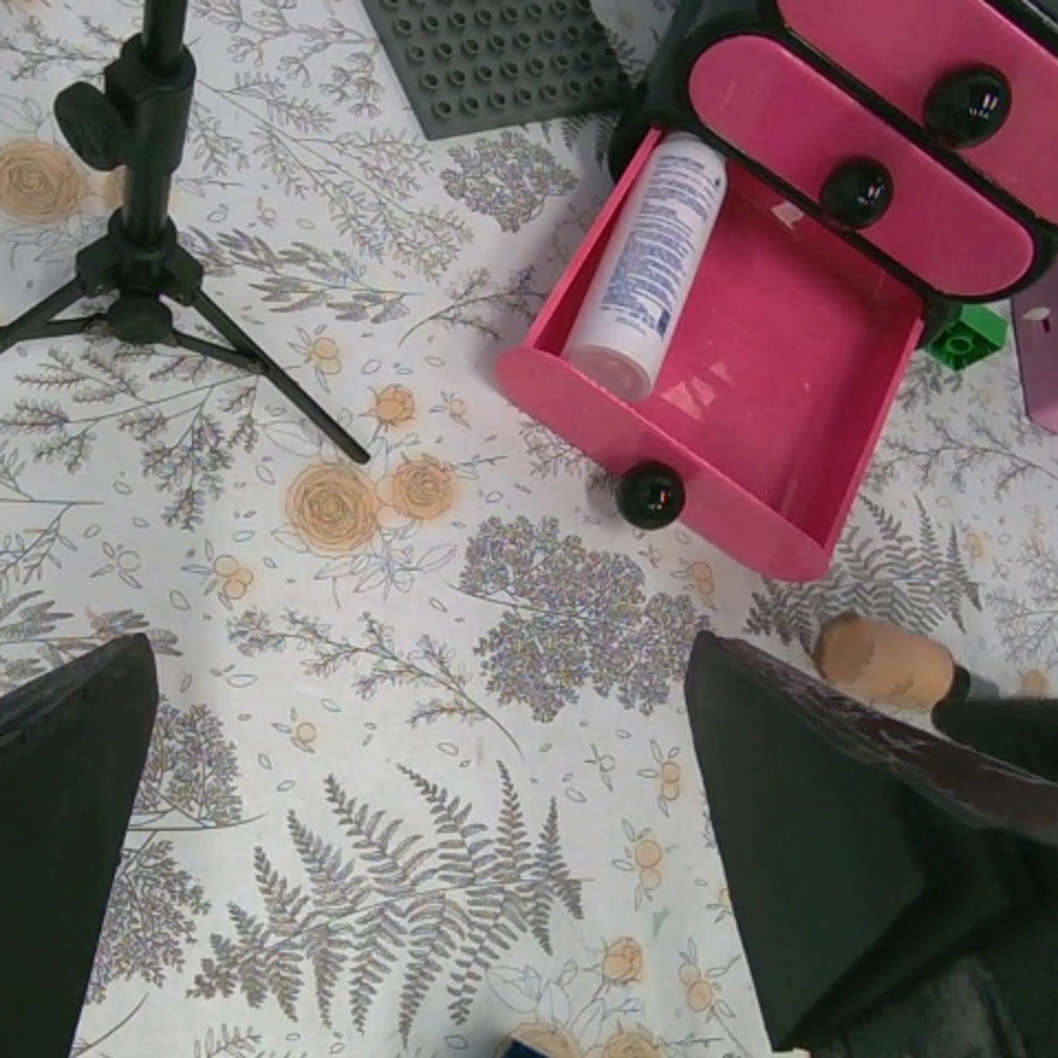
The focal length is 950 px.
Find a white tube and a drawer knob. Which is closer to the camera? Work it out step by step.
White tube: at (620, 329), depth ≈ 40.7 cm
Drawer knob: at (970, 98), depth ≈ 35.6 cm
Depths: 35.6 < 40.7
Closer to the camera: drawer knob
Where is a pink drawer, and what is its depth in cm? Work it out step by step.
Location: (770, 104)
Opposite edges: (701, 55), (1016, 280)
Size in pixels = √((1016 - 701)² + (280 - 55)²) = 387 px
Physical size ≈ 18.0 cm
Depth = focal length × physical size / size in pixels = 950 × 18.0 / 387 = 44.2 cm
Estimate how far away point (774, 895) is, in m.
0.112
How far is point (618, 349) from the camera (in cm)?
40.4
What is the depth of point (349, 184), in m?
0.441
